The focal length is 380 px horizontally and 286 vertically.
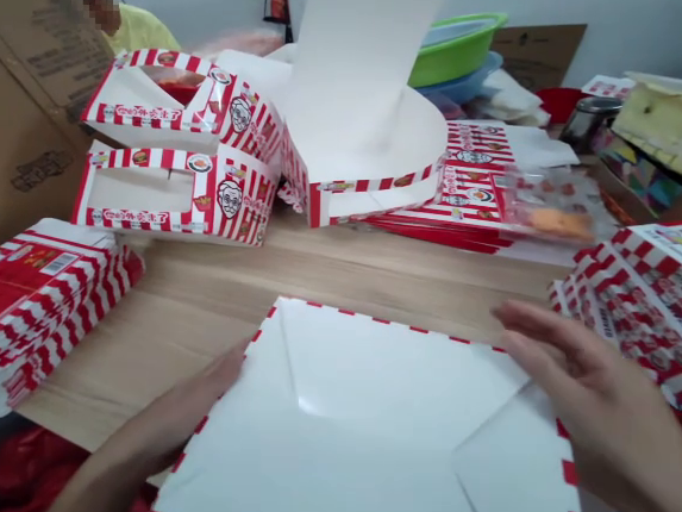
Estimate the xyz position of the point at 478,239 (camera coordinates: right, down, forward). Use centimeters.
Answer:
(19.5, -3.7, 59.6)

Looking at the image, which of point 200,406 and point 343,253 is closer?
point 200,406

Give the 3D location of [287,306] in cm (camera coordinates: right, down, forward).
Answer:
(-4.8, 5.6, 33.1)

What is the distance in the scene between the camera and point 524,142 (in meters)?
0.76

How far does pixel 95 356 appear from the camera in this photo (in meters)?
0.46

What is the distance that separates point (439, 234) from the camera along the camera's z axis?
23.55 inches

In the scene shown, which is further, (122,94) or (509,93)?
(509,93)

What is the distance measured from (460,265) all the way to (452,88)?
21.12 inches

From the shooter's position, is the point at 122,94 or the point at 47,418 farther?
the point at 122,94

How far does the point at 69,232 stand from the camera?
45.9 cm

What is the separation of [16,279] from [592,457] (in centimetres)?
54.1

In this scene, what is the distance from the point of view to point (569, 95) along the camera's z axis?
2.924 feet

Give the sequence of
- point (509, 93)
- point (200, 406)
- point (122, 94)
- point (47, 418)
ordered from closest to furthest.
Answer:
point (200, 406) → point (47, 418) → point (122, 94) → point (509, 93)

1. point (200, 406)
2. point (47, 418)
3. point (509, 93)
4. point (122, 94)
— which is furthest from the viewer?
point (509, 93)

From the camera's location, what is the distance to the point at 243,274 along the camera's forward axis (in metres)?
0.55

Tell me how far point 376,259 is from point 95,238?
0.40m

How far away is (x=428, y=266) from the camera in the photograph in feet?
1.88

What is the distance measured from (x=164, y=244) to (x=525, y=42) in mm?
1908

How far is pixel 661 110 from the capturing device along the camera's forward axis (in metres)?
0.51

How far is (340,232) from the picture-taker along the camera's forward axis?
2.052 ft

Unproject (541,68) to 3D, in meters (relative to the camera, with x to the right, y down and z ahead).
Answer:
(0.892, -1.125, 1.725)

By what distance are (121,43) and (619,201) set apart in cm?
160.8

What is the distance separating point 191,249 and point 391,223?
33.0cm
